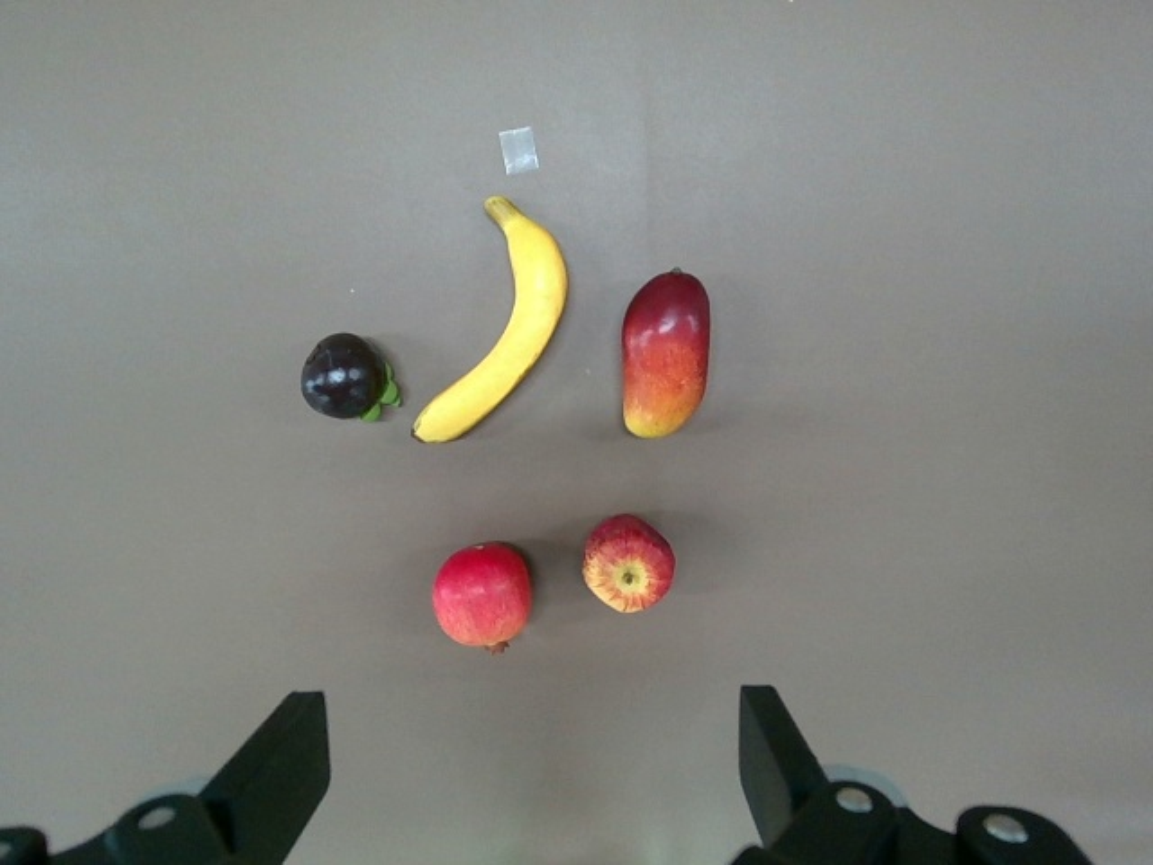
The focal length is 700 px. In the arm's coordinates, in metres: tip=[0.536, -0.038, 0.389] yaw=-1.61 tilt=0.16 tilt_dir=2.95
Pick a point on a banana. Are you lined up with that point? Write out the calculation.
Banana: at (481, 388)
Spot straight below the gripper: (580, 397)
Error right in the image ≈ -0.071 m
Error up in the image ≈ 0.014 m
Image right, in the arm's axes = (cos(yaw), sin(yaw)) = (cos(-1.61), sin(-1.61)) = (-0.039, -0.999)
Image up, in the arm's axes = (-sin(yaw), cos(yaw)) = (0.999, -0.039)
Move = error right × image right + error up × image up = -0.071 × (-0.039, -0.999) + 0.014 × (0.999, -0.039) = (0.017, 0.070) m
Goal = tip + move = (0.536, -0.038) + (0.017, 0.070) = (0.553, 0.032) m
Length of the move = √(0.017² + 0.070²) = 0.072 m
Lined up (within 0.02 m)? 0.072 ≥ 0.02, so no
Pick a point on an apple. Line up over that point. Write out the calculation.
Apple: at (631, 563)
Spot straight below the gripper: (580, 397)
Error right in the image ≈ 0.036 m
Error up in the image ≈ -0.114 m
Image right, in the arm's axes = (cos(yaw), sin(yaw)) = (cos(-1.61), sin(-1.61)) = (-0.039, -0.999)
Image up, in the arm's axes = (-sin(yaw), cos(yaw)) = (0.999, -0.039)
Move = error right × image right + error up × image up = 0.036 × (-0.039, -0.999) + (-0.114) × (0.999, -0.039) = (-0.115, -0.032) m
Goal = tip + move = (0.536, -0.038) + (-0.115, -0.032) = (0.421, -0.070) m
Length of the move = √((-0.115)² + (-0.032)²) = 0.119 m
Already lined up (within 0.02 m)? 0.119 ≥ 0.02, so no
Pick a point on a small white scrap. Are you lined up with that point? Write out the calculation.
Small white scrap: at (517, 145)
Spot straight below the gripper: (580, 397)
Error right in the image ≈ -0.041 m
Error up in the image ≈ 0.186 m
Image right, in the arm's axes = (cos(yaw), sin(yaw)) = (cos(-1.61), sin(-1.61)) = (-0.039, -0.999)
Image up, in the arm's axes = (-sin(yaw), cos(yaw)) = (0.999, -0.039)
Move = error right × image right + error up × image up = -0.041 × (-0.039, -0.999) + 0.186 × (0.999, -0.039) = (0.187, 0.034) m
Goal = tip + move = (0.536, -0.038) + (0.187, 0.034) = (0.723, -0.004) m
Length of the move = √(0.187² + 0.034²) = 0.190 m
Lined up (within 0.02 m)? 0.190 ≥ 0.02, so no
